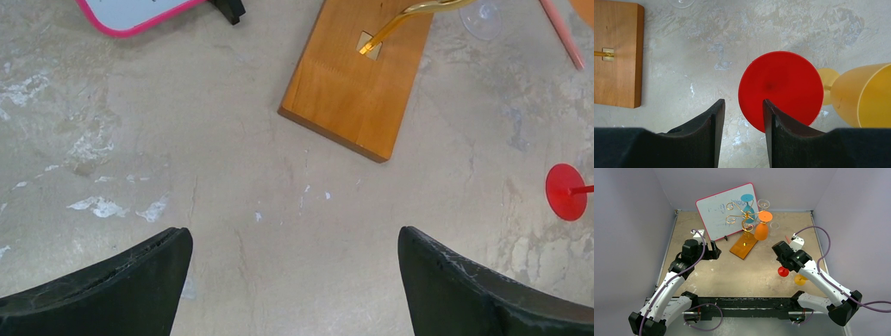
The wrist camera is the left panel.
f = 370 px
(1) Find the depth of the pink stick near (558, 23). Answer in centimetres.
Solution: 51.0 centimetres
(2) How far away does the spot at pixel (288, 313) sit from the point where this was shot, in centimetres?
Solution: 33.0 centimetres
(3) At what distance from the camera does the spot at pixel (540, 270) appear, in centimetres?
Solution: 42.9 centimetres
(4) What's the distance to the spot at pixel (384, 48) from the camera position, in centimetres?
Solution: 38.7 centimetres
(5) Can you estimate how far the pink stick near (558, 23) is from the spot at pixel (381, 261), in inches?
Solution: 17.3 inches
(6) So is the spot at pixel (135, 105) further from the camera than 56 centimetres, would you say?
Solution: no
